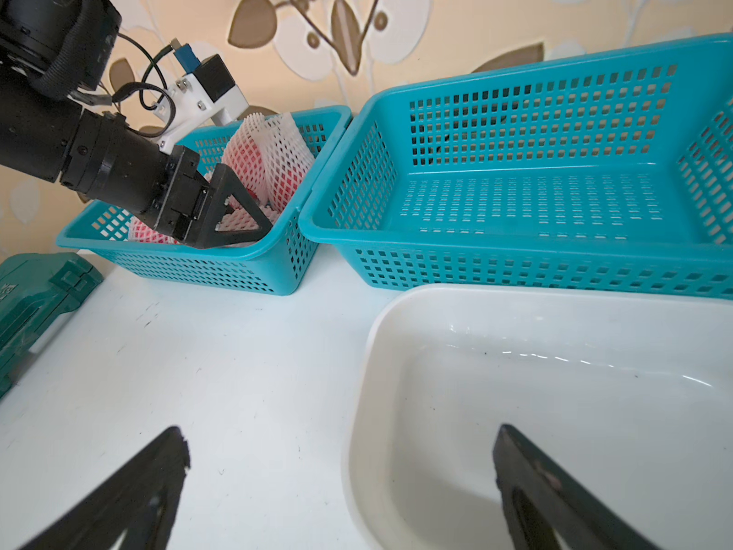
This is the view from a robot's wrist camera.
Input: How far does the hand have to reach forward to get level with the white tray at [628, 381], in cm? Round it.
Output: I'd say 10 cm.
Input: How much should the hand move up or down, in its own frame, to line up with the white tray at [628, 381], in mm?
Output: It's 72 mm down.
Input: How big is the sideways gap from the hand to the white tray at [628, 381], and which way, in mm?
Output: It's 203 mm to the right.
